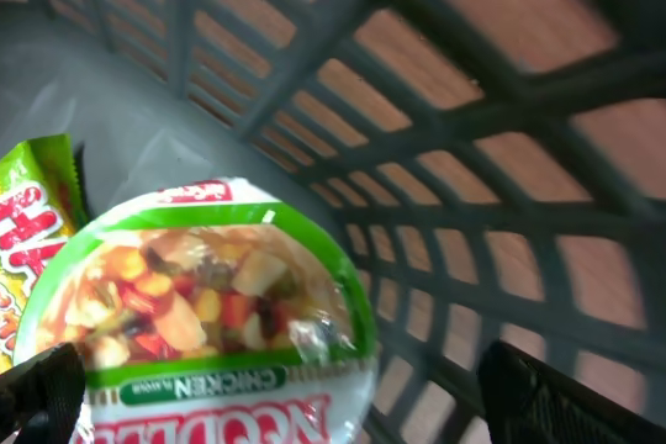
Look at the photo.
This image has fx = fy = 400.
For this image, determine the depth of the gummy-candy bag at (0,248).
157 millimetres
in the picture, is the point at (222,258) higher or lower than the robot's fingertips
higher
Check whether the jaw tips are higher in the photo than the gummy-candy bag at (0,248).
no
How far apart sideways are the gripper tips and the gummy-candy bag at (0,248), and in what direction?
111 millimetres left
